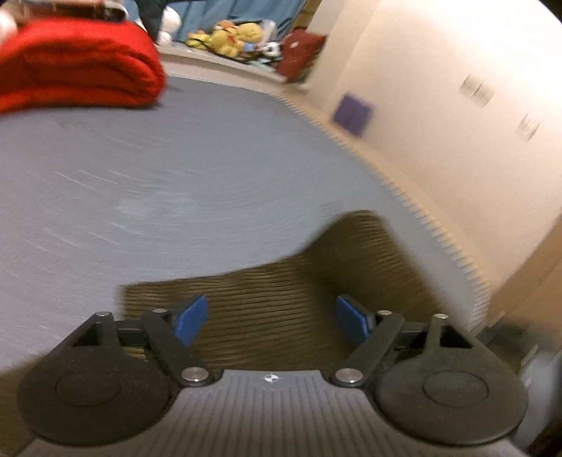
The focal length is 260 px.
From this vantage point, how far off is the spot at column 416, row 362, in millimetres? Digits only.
62
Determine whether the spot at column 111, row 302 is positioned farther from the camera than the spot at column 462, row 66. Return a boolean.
False
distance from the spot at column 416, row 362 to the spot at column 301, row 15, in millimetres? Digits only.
2508
